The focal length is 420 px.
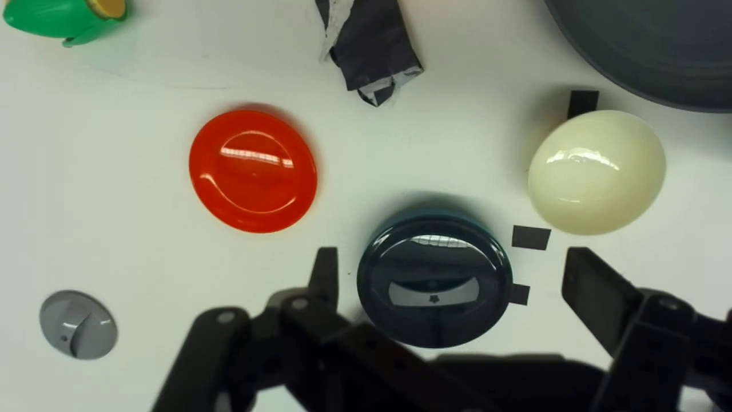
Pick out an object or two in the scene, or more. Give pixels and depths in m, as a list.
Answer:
- small plate (597,172): 0.298 m
- lidded pan (434,269): 0.306 m

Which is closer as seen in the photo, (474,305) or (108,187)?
(474,305)

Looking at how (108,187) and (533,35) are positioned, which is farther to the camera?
(108,187)

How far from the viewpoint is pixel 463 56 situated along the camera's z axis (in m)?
0.28

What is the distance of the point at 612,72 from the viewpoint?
0.25 meters

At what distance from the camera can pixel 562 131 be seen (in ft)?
0.94

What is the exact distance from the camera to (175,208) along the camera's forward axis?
34.3cm

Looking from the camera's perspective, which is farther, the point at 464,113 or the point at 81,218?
the point at 81,218

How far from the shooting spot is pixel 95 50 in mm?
300

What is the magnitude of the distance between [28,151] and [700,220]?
1.695ft

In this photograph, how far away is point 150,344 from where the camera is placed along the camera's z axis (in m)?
0.40

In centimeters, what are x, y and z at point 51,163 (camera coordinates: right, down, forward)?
(-25.5, -3.4, 33.9)

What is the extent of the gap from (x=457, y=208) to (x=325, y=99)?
0.13 meters

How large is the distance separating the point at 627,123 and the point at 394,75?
0.16 m

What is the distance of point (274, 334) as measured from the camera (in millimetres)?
111

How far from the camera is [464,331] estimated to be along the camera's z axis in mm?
324

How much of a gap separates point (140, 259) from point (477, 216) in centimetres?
28.9

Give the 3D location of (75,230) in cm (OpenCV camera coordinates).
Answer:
(-25.2, 2.0, 36.1)
